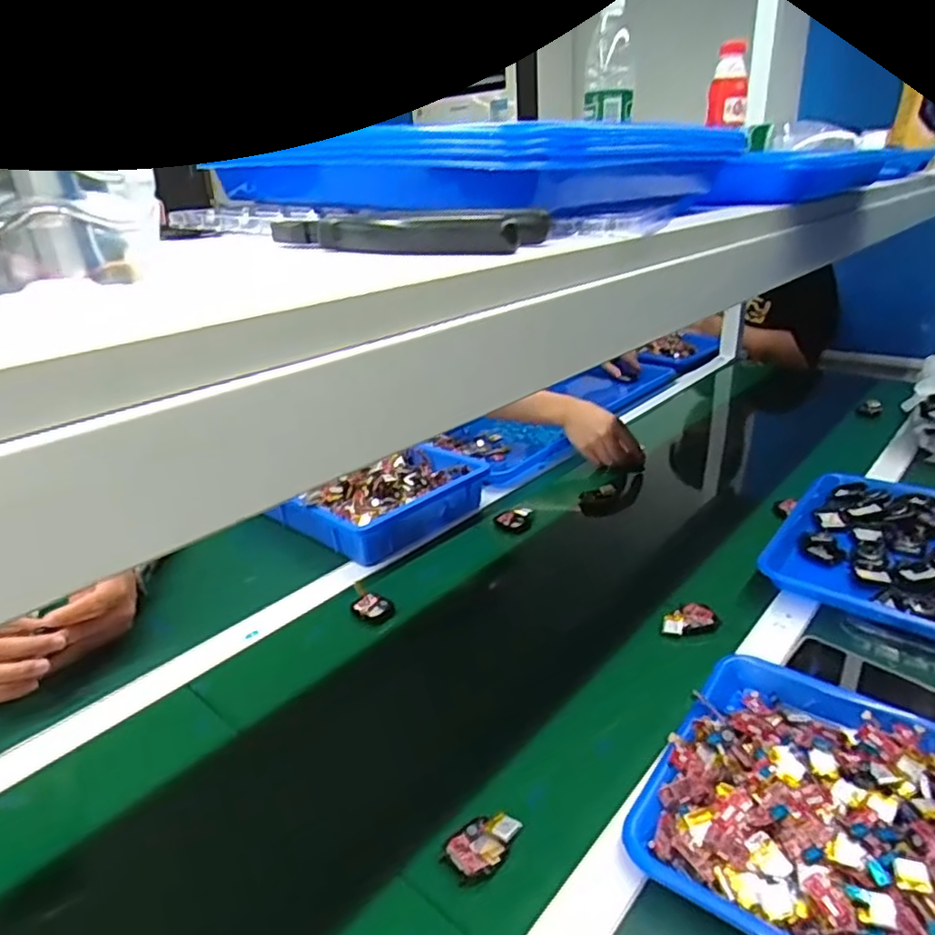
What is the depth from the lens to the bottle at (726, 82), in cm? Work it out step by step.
Edges: (730, 40), (725, 126)
Physical span across the view ~ 14.3 cm
Span in pixels = sqrt((730 - 725)**2 + (126 - 40)**2) = 86 px
Focal length ~ 660 px
Depth = focal length * physical span / span in pixels = 660 * 14.3 / 86 = 109.7 cm
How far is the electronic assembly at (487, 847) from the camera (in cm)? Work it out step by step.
Edges: (459, 877), (517, 819)
Physical span across the view ~ 5.9 cm
Span in pixels = sqrt((517 - 459)**2 + (877 - 819)**2) = 82 px
Depth = focal length * physical span / span in pixels = 660 * 5.9 / 82 = 47.5 cm
